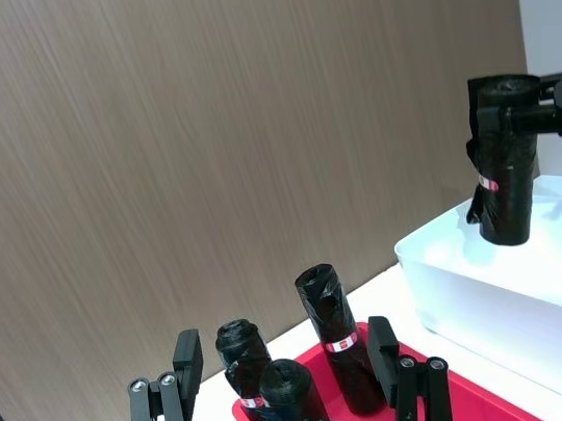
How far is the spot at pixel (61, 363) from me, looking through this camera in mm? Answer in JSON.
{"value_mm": 483}
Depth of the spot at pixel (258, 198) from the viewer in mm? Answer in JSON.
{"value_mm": 577}
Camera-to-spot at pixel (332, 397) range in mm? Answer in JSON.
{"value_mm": 464}
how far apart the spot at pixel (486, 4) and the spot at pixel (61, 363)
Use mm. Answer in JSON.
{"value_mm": 859}
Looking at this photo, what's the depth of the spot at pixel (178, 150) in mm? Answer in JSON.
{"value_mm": 518}
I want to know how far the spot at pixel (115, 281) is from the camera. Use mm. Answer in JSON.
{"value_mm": 501}
